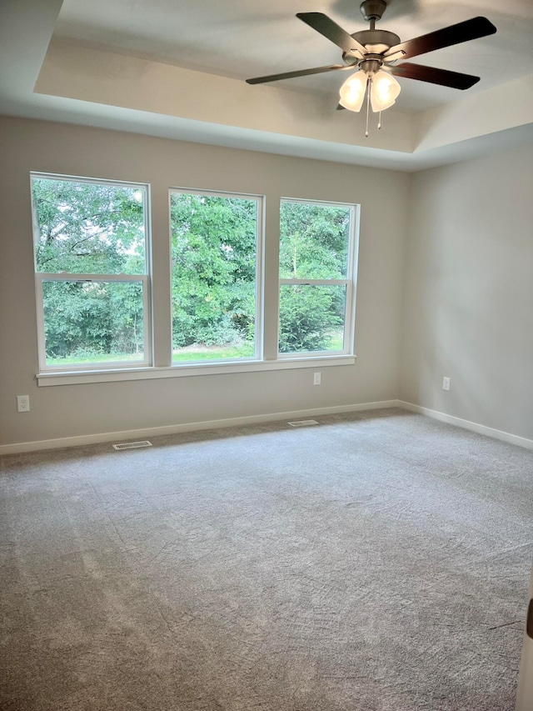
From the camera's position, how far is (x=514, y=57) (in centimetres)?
300

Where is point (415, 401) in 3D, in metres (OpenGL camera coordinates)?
(1.56, -0.48, -5.15)

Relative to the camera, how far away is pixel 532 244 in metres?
3.91

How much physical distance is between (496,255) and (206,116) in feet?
8.64

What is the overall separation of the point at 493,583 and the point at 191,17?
10.4 ft

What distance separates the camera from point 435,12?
8.36ft

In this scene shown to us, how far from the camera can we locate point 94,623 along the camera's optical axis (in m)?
1.87

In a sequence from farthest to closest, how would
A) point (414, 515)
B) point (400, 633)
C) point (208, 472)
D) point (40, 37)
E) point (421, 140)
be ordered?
point (421, 140) → point (208, 472) → point (414, 515) → point (40, 37) → point (400, 633)

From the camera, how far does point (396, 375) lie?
5344 millimetres

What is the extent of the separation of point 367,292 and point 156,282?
2176 millimetres

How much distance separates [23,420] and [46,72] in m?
2.35

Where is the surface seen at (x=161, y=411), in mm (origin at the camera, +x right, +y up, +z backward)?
(-891, -476, -4188)

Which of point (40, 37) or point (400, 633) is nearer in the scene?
point (400, 633)

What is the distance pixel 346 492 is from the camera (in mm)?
3088

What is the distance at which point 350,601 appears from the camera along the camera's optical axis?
6.65 feet

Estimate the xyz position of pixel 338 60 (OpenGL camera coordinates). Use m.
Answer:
(0.46, 1.89, -3.15)

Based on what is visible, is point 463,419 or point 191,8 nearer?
point 191,8

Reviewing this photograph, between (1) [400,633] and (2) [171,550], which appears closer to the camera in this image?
(1) [400,633]

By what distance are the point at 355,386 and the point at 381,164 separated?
2.19 m

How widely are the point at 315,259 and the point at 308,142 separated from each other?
44.2 inches

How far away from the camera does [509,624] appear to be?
190 centimetres

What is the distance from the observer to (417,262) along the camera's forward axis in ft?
16.5

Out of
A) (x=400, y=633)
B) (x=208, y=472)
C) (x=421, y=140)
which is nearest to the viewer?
(x=400, y=633)
